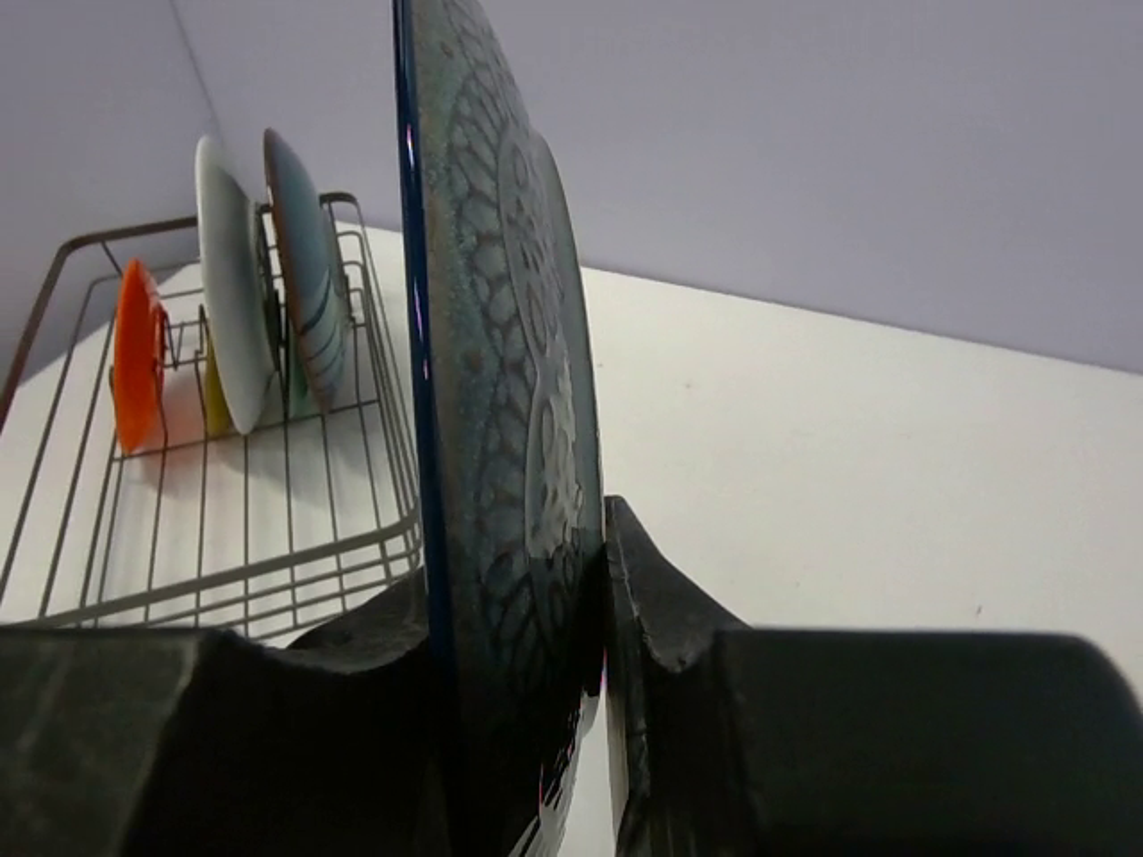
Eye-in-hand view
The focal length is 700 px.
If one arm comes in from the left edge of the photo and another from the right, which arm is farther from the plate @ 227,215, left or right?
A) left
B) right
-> B)
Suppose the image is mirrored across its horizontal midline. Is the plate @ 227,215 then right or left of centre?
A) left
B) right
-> A)
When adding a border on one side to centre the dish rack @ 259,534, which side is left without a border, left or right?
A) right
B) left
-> A)
